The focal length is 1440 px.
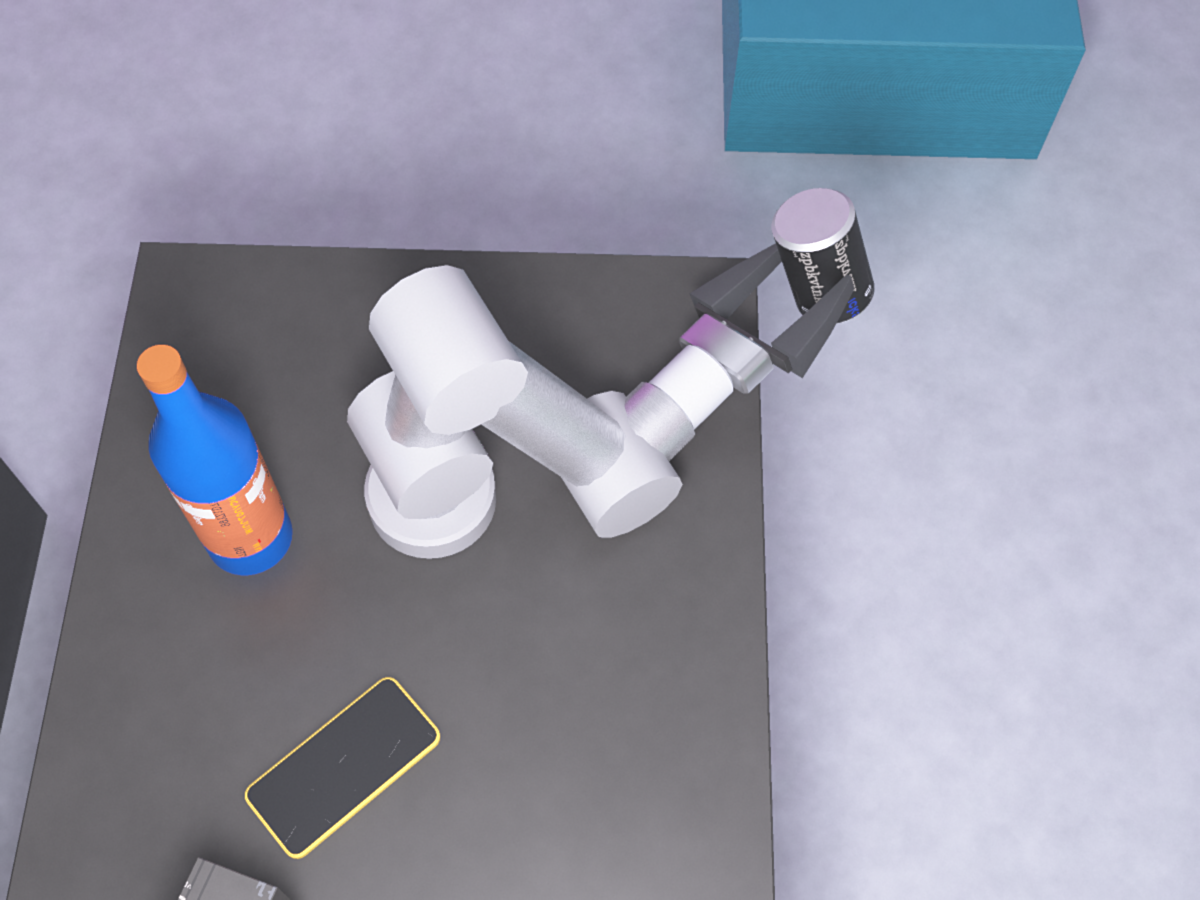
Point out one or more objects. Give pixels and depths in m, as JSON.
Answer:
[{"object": "phone", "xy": [342, 767], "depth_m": 1.166}, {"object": "bottle", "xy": [214, 469], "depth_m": 1.080}]

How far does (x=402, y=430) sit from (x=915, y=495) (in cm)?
112.4

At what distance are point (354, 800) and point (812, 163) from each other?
1.494 metres

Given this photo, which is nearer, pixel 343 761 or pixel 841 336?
pixel 343 761

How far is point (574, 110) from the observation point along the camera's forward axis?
2.374 metres

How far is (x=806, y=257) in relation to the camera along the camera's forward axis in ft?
4.094

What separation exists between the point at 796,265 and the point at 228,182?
131.8 centimetres

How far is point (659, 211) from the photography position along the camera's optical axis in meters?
2.284

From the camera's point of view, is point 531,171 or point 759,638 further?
point 531,171

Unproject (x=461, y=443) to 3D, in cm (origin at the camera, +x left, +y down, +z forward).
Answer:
(11.0, -0.5, 113.9)

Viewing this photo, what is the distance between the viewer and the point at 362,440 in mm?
1168

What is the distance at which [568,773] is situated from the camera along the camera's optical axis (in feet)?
3.851

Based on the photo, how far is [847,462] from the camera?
2.087 m

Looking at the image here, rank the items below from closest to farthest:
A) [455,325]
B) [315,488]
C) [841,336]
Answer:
[455,325]
[315,488]
[841,336]

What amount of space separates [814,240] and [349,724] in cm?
56.7

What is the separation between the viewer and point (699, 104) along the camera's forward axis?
238.2 centimetres

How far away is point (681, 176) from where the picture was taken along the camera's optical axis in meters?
2.315

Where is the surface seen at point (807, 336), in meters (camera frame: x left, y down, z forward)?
(-0.179, -0.098, 1.237)
